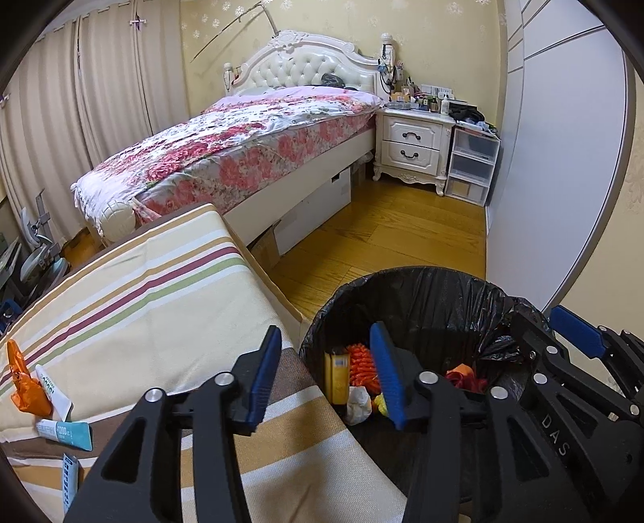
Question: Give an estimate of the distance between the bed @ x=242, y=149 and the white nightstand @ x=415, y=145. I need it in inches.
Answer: 47.5 inches

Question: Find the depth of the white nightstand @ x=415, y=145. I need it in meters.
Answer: 1.406 meters

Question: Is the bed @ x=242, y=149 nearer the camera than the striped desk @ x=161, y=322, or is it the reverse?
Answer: the striped desk

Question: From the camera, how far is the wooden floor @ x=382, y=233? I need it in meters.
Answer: 1.264 meters

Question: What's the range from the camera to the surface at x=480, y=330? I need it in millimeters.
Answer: 245 millimeters

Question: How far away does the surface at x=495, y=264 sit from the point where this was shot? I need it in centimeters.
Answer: 88.1 centimeters

